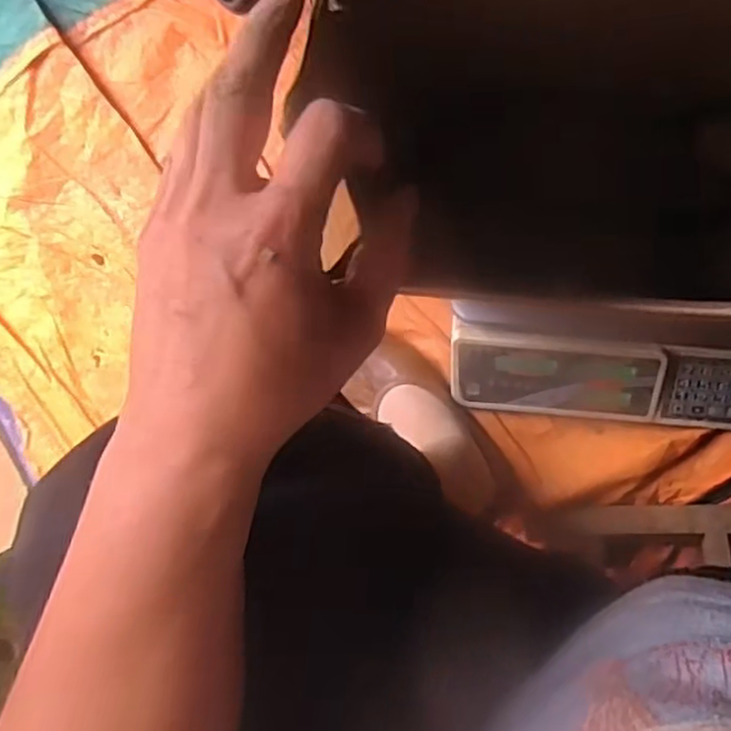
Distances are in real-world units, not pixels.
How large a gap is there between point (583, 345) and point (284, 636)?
0.324 metres

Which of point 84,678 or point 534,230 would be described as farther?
point 534,230

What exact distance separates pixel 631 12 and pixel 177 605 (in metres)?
0.402

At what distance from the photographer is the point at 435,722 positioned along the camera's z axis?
1.694ft

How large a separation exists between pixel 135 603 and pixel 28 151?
67.5cm

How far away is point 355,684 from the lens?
1.670ft

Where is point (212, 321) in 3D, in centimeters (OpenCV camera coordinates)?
(-4.5, -1.5, 22.4)

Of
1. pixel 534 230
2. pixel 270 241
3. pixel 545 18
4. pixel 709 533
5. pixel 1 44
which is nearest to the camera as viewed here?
pixel 270 241

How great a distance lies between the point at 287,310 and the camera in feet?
0.721

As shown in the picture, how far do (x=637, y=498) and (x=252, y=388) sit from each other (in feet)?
1.796

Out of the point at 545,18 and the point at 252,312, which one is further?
the point at 545,18

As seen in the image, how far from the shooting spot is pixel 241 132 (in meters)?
0.219

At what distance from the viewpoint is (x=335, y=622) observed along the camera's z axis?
50.5 centimetres

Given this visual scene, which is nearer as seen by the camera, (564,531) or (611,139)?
(611,139)

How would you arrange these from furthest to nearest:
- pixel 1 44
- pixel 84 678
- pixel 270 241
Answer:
pixel 1 44 → pixel 84 678 → pixel 270 241

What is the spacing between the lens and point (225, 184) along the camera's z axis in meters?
0.218

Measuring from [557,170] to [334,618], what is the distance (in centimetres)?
34.6

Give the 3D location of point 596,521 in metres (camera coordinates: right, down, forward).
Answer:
(0.230, 0.152, 0.658)

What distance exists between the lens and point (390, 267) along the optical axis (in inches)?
9.85

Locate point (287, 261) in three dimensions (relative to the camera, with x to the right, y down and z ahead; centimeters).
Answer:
(-2.2, -3.2, 21.4)

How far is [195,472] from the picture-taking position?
23.2 centimetres

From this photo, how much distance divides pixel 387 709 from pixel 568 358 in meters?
0.308

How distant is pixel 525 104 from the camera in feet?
1.411
